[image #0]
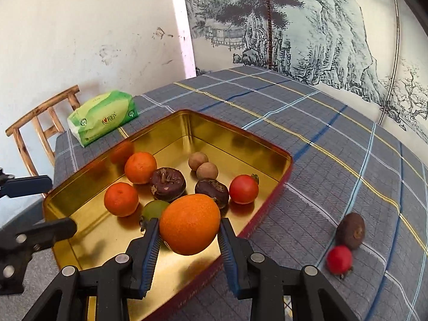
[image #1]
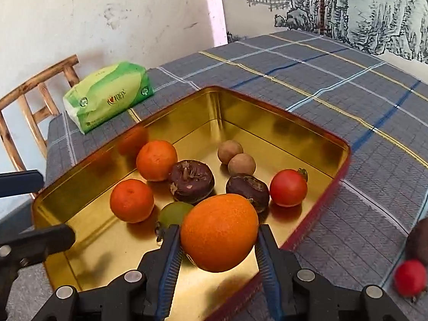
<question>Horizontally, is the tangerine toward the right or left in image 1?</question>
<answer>left</answer>
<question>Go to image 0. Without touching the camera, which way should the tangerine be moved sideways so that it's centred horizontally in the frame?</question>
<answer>right</answer>
